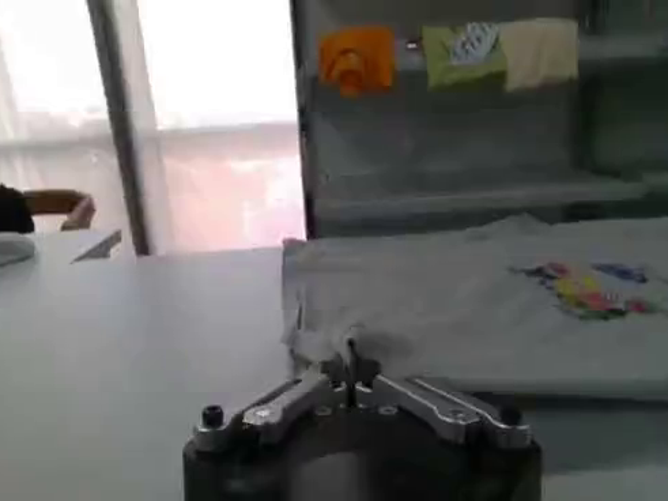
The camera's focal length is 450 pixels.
> Could you estimate how far the surface at x=63, y=117 is from the camera? Report lengths in cm. Tell me briefly.
Maybe 170.1 centimetres.
> Find out if the surface at x=221, y=219 is farther than 100 centimetres from the camera
yes
> Work out how far the surface at x=618, y=285 is from the camera's viewpoint. Report lengths in cm. Tell me briefly.
46.6 centimetres or so.
